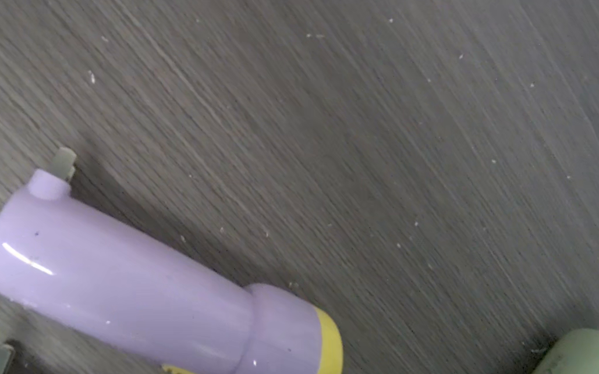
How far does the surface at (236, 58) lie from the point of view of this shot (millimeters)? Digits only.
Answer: 167
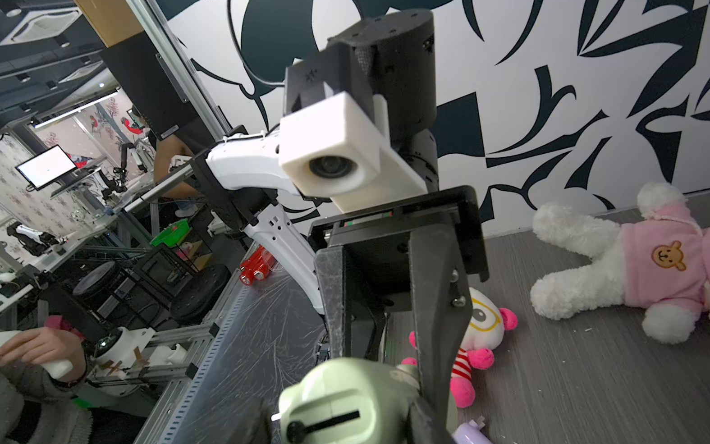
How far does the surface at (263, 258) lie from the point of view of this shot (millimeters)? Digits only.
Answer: 962
